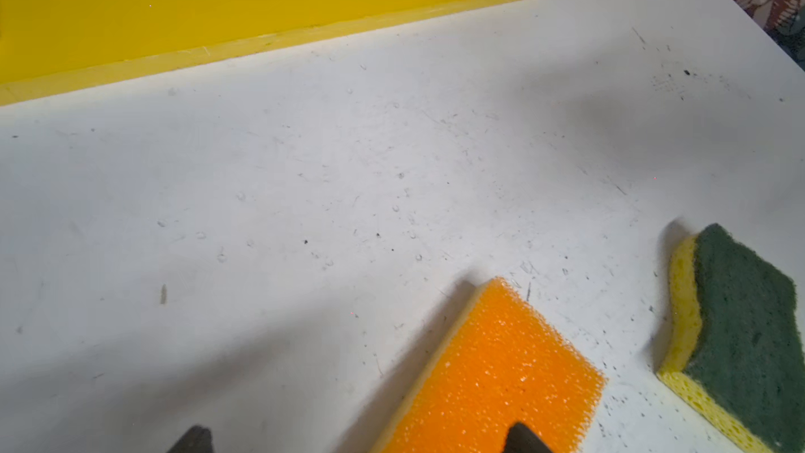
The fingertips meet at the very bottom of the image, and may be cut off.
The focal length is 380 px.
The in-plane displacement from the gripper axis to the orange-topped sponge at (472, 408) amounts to 0.051 meters to the right and 0.052 meters down.
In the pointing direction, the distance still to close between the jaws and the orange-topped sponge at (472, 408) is 0.051 meters.
